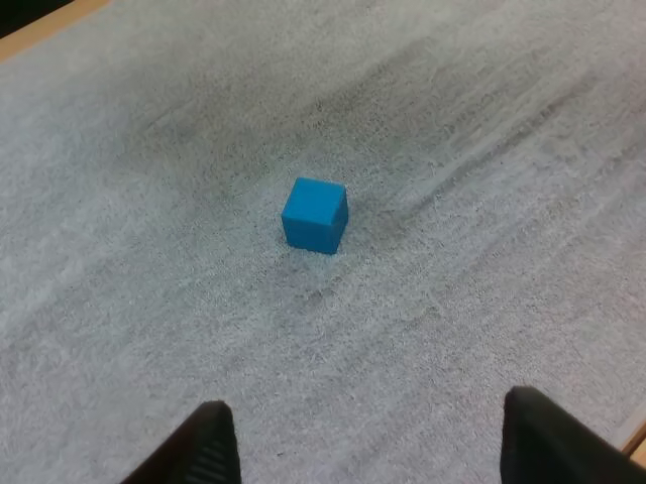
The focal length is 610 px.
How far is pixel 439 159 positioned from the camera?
52.3 cm

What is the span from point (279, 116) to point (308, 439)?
0.987 ft

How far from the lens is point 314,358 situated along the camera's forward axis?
0.43 meters

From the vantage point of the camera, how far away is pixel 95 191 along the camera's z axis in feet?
1.74

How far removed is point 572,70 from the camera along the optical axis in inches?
22.50

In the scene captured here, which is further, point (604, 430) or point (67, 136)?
point (67, 136)

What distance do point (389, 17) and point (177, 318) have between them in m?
0.38

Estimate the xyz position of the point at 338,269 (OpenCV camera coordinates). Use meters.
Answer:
(0.002, 0.013, 0.468)

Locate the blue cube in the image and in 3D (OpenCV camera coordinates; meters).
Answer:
(315,214), at (-0.015, -0.028, 0.445)

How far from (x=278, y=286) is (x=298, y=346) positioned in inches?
2.07

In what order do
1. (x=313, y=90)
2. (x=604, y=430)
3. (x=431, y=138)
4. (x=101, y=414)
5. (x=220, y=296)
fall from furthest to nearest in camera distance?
(x=313, y=90) → (x=431, y=138) → (x=220, y=296) → (x=101, y=414) → (x=604, y=430)

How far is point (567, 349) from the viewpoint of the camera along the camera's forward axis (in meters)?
0.42

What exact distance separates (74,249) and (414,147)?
0.29 m

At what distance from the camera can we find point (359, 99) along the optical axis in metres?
0.57

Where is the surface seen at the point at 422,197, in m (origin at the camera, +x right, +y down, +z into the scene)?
(0.071, -0.046, 0.502)

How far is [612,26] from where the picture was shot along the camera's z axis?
1.973 ft

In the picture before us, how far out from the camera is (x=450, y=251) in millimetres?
470

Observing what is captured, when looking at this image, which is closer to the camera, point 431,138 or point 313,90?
point 431,138
